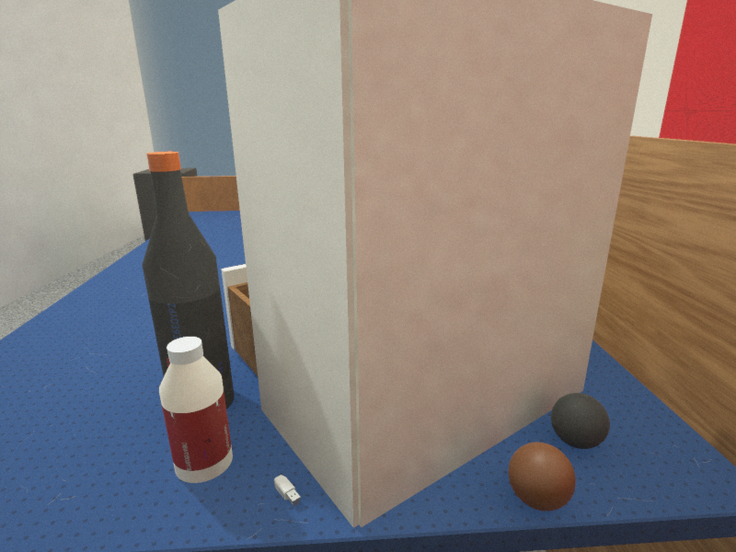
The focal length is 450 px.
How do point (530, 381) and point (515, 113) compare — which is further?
point (530, 381)

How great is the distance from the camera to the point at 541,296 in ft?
1.489

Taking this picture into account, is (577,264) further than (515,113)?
Yes

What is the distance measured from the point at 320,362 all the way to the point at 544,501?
224mm

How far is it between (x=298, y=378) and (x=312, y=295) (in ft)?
0.341

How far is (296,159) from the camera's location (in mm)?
333

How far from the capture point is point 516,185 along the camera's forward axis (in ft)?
1.252

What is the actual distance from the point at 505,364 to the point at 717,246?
477 mm

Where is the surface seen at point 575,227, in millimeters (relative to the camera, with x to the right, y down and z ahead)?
(211, -49, 455)

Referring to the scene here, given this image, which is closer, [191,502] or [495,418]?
[191,502]

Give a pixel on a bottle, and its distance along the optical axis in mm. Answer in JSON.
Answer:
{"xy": [183, 274], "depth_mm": 465}

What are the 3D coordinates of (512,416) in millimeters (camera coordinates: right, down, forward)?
(158, 153, 488)

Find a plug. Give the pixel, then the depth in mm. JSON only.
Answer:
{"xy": [286, 489], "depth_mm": 415}

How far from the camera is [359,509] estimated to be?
0.384 m

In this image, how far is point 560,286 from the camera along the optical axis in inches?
18.52

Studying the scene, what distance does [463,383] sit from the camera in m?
0.417

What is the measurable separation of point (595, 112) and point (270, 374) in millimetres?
419

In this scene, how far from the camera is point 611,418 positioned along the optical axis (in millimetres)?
523

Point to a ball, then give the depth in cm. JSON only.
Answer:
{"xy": [580, 420], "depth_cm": 45.1}

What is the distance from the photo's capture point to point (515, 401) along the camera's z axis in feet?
1.584
